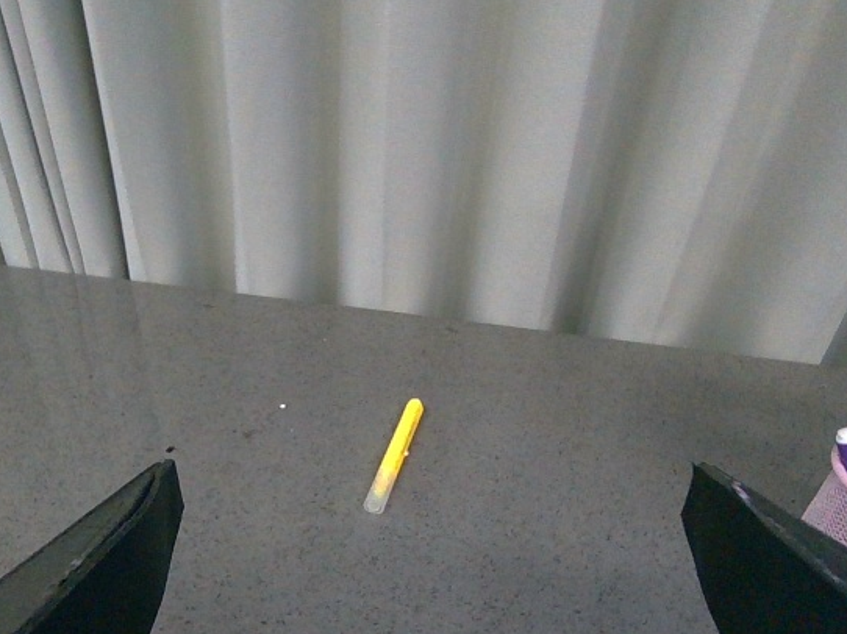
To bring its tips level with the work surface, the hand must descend 259 mm.
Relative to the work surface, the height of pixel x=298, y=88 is 235 mm.
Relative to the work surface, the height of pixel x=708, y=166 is 198 mm.
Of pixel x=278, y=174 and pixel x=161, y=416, pixel x=278, y=174 is higher.
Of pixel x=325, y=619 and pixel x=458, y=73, pixel x=458, y=73 is higher.
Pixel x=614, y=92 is 252 mm above the work surface.
